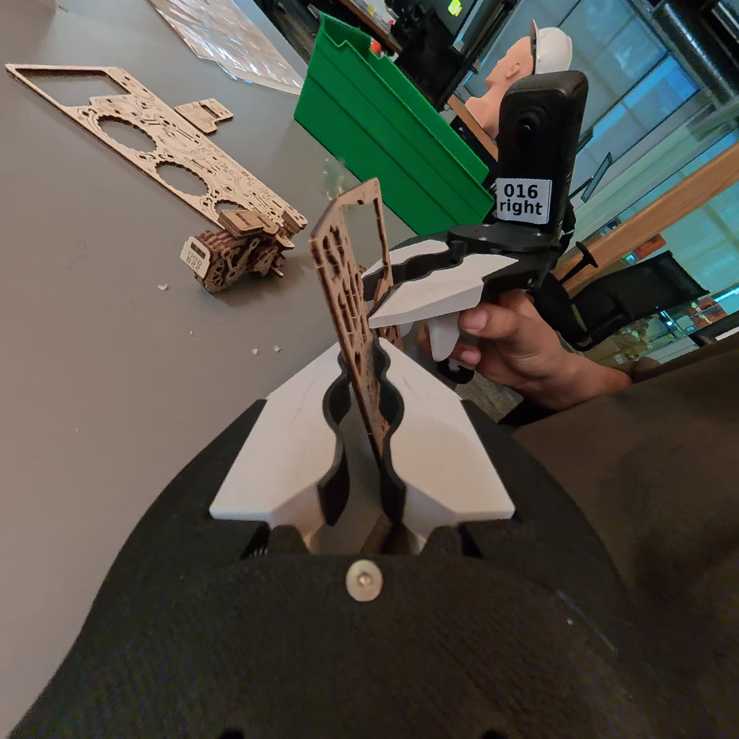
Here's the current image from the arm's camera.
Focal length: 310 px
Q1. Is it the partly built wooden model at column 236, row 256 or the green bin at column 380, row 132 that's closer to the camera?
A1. the partly built wooden model

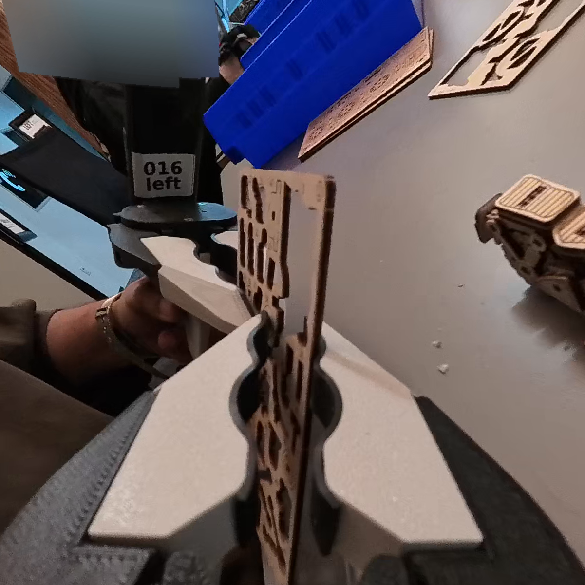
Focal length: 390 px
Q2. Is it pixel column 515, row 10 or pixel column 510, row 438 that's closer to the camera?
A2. pixel column 510, row 438

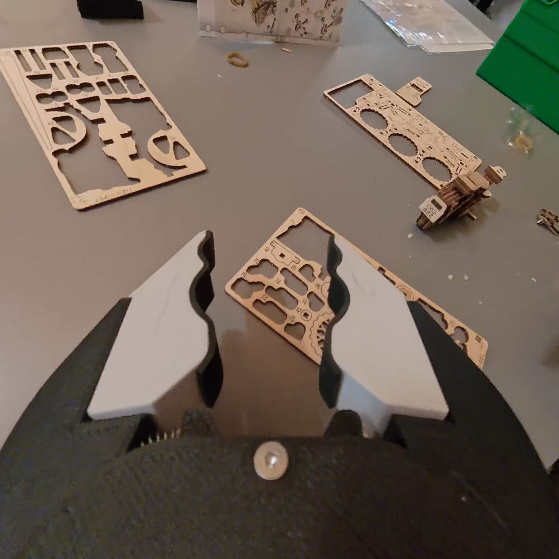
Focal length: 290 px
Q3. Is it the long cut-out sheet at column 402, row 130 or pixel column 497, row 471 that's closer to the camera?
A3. pixel column 497, row 471

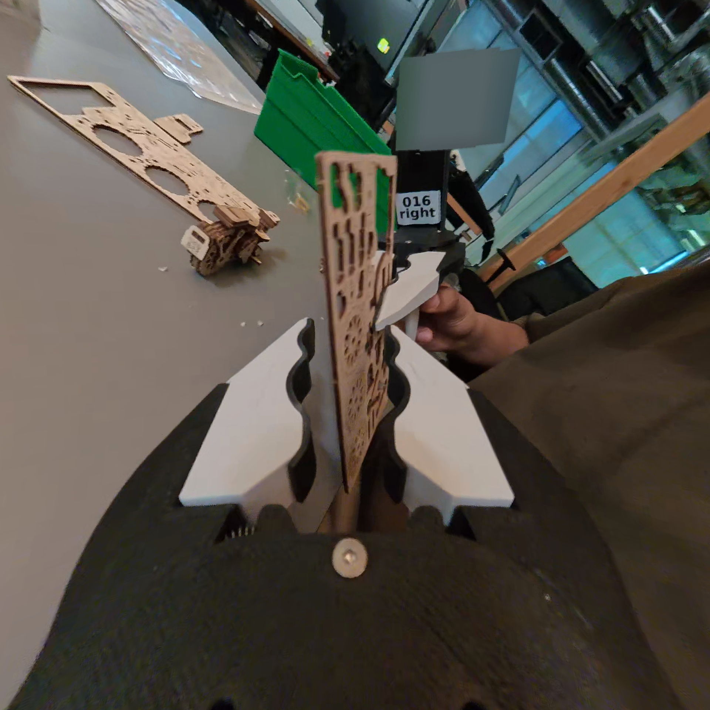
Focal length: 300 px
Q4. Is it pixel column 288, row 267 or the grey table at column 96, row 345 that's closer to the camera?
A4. the grey table at column 96, row 345

